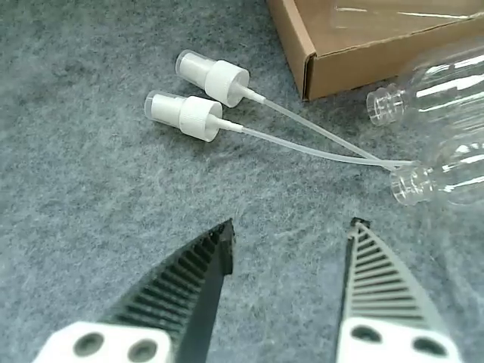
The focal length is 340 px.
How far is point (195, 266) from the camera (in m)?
0.109
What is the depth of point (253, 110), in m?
0.204
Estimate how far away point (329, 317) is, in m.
0.165
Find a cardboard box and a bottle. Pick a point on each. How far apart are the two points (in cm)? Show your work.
Cardboard box: at (330, 60), depth ≈ 16.6 cm
Bottle: at (437, 94), depth ≈ 16.9 cm
Offset across the image ≈ 5.6 cm
Depth offset = 16.9 - 16.6 = 0.3 cm
Total distance = sqrt(offset across the image^2 + depth offset^2) = sqrt(5.6^2 + 0.3^2) = 5.6 cm
